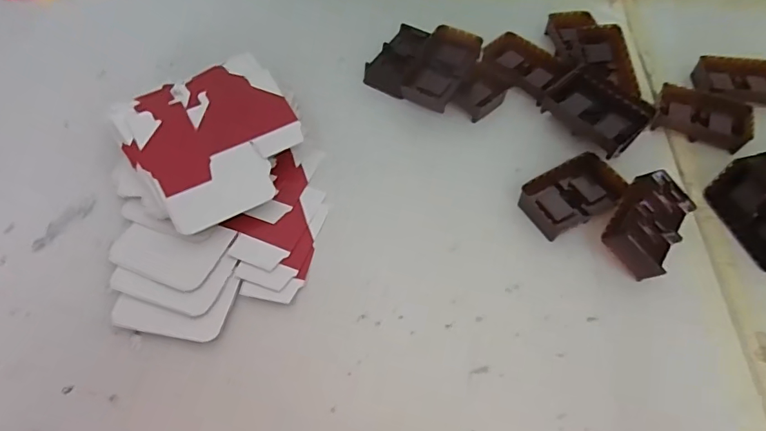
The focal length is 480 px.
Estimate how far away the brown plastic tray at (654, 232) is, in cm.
43.9
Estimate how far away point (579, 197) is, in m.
0.452
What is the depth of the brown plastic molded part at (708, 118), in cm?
52.1
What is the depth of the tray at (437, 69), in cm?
52.6
